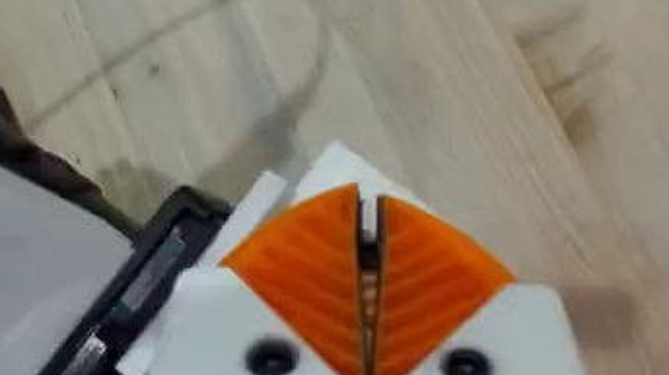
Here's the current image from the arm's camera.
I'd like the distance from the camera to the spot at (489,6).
16.3 inches
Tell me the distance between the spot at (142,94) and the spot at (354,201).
11.6 inches
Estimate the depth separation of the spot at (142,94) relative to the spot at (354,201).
10.3 inches
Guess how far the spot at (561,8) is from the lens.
16.1 inches
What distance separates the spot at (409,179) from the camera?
15.9 inches
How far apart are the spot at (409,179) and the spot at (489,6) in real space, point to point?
4.5 inches
